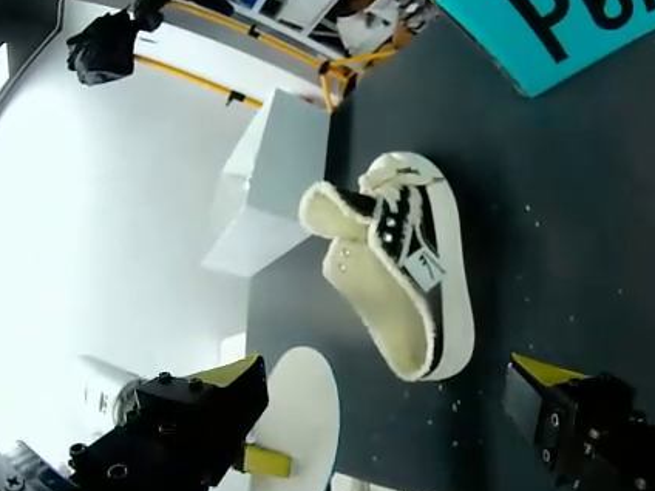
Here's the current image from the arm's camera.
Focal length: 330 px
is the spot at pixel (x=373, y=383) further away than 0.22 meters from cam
Yes

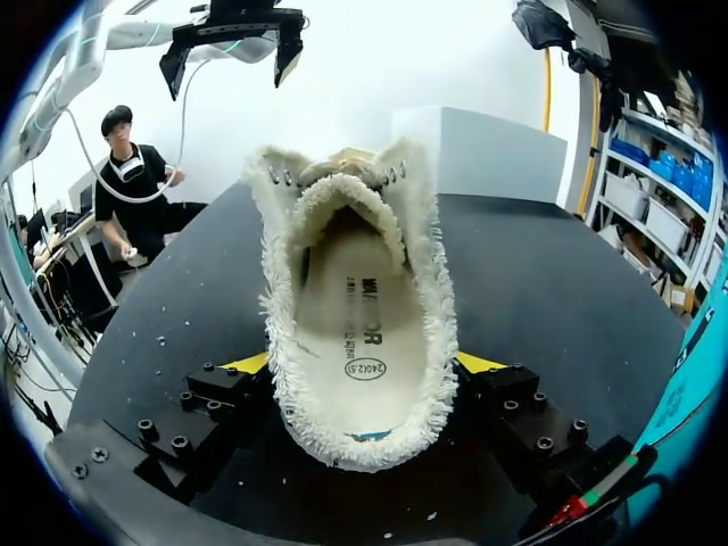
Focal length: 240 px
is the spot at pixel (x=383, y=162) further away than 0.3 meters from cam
No

